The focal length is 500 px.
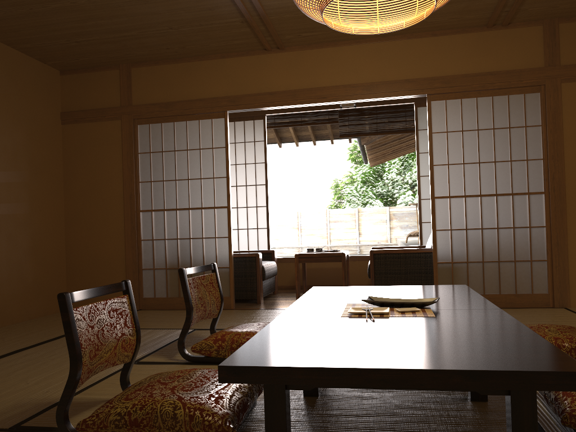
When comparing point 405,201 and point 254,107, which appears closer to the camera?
point 254,107

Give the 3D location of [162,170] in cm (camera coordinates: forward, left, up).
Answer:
(888, 224, 98)

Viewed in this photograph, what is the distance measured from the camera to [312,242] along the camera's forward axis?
1256 centimetres

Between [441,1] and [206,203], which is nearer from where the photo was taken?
[441,1]

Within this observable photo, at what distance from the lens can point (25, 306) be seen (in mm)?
4600

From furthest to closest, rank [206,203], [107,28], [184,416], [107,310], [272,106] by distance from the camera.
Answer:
[206,203] → [272,106] → [107,28] → [107,310] → [184,416]

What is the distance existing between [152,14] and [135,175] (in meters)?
1.67

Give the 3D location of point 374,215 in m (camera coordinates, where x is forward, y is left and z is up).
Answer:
(12.27, -2.12, 0.25)

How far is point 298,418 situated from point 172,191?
7279 mm

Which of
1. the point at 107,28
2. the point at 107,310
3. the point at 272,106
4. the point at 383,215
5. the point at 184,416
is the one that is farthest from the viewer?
the point at 383,215

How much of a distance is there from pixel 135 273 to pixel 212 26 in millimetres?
2484

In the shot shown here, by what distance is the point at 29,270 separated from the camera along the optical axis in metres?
4.67

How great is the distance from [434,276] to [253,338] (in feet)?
10.1

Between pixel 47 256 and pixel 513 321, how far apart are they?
441 centimetres

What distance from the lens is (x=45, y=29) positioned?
4.18 m

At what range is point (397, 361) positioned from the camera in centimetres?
142

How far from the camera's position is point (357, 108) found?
6.37 meters

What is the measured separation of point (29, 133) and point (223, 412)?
405 cm

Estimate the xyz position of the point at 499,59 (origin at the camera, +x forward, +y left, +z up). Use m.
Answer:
(4.40, -1.87, 1.47)

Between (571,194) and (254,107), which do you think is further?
(254,107)

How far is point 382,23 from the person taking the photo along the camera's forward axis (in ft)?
8.32

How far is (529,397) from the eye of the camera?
4.55 feet

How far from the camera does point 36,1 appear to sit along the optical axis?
3.69m
